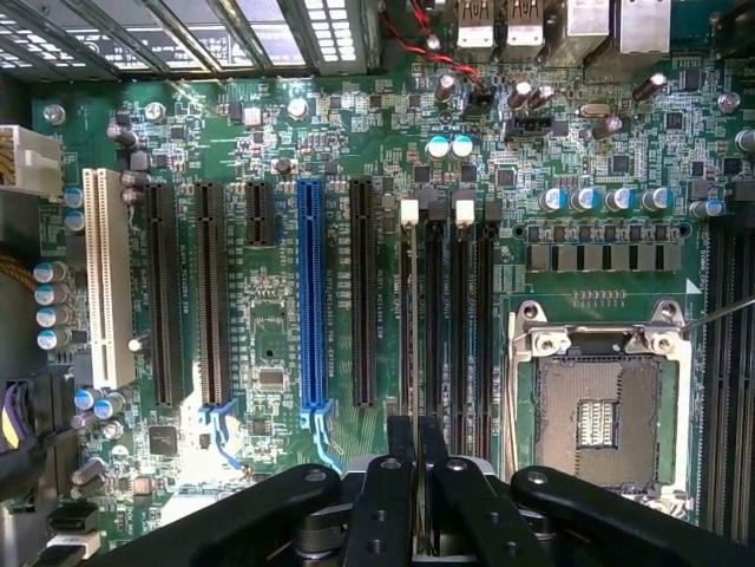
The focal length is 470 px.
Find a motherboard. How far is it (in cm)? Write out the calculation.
Position in the image: (283, 130)
Edges: (54, 312), (706, 283)
Apparent size = √((706 − 54)² + (312 − 283)²) = 653 px
True size ≈ 26.7 cm
Distance from the camera = focal length × true size / apparent size = 470 × 26.7 / 653 = 19.2 cm
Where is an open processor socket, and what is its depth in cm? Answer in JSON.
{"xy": [599, 414], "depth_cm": 19.0}
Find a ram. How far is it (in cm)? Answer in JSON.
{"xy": [413, 332], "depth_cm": 18.4}
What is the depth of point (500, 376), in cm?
19.0
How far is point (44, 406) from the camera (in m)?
0.18
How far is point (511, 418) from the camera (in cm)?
17.8
